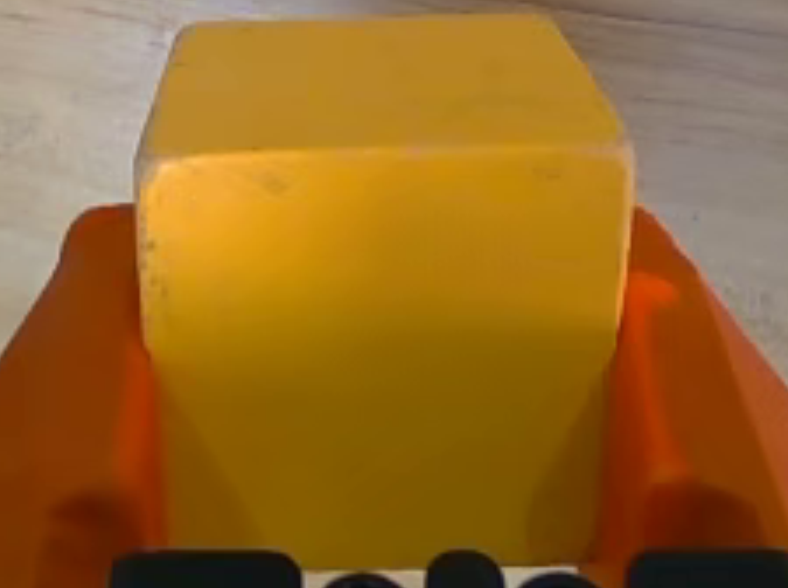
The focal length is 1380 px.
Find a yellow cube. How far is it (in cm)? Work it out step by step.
Pixel: (383, 201)
Opposite edges: (141, 290), (621, 290)
Span in the image = 621 - 141 = 480 px
Physical span: about 4.1 cm
Distance from the camera = focal length * physical span / span in the image = 1380 * 4.1 / 480 = 11.8 cm
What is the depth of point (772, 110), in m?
0.256
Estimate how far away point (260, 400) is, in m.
0.121
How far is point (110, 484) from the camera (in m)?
0.104
